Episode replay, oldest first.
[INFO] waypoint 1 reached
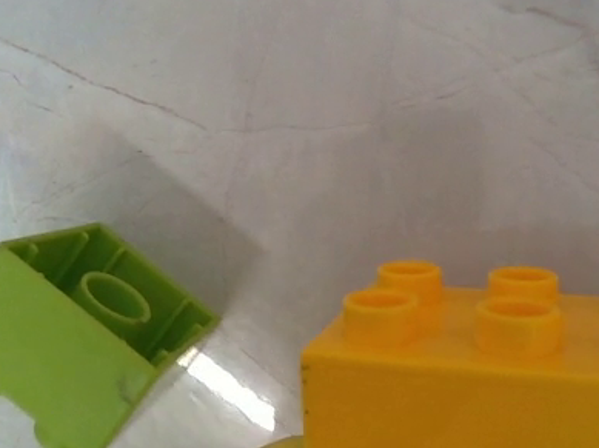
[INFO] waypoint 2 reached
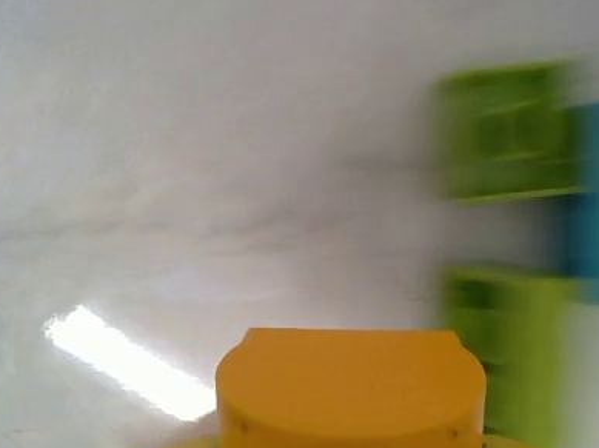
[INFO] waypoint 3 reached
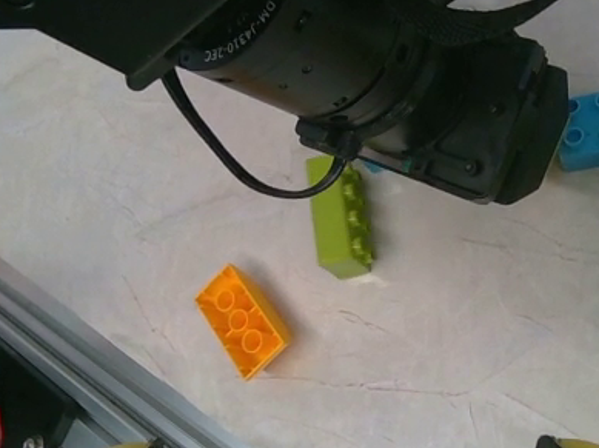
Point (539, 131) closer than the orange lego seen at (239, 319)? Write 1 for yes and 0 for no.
1

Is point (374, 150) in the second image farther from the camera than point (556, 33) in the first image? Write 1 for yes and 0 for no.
1

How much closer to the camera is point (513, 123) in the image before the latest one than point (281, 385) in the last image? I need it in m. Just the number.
0.198

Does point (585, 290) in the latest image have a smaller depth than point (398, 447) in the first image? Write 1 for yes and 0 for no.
0

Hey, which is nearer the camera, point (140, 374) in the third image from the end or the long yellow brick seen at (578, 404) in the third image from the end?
long yellow brick seen at (578, 404) in the third image from the end

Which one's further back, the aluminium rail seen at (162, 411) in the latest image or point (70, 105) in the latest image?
point (70, 105) in the latest image

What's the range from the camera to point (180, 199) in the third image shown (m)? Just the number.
0.425

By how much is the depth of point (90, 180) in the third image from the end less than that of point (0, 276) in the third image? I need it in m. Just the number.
0.376

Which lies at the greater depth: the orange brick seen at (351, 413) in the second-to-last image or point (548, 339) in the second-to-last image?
point (548, 339) in the second-to-last image

